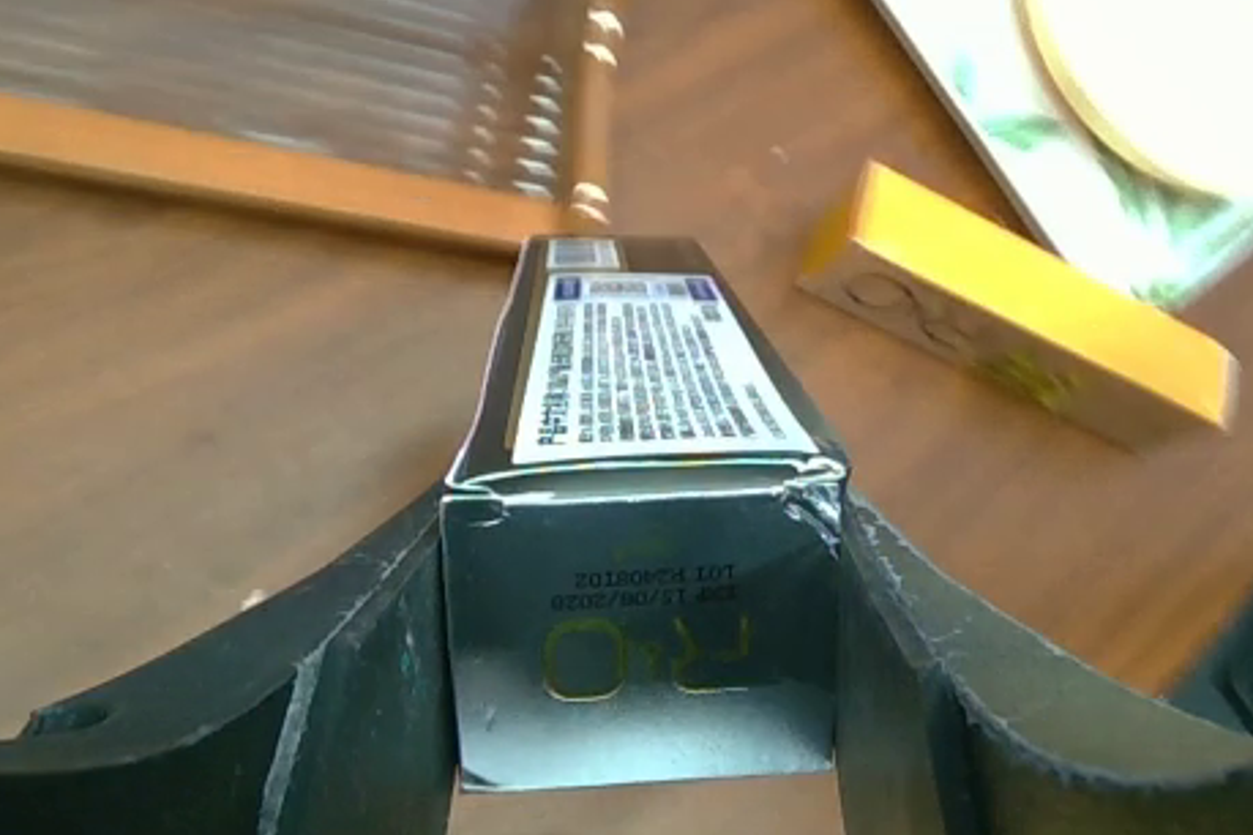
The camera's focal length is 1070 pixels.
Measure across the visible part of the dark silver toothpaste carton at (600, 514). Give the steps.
Physical size ≈ 4.4 cm
Edges: (443, 514), (839, 514)
Size in pixels = 839 − 443 = 396 px
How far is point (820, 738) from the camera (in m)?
0.067
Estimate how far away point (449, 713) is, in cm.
7.4
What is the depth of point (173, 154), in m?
0.336
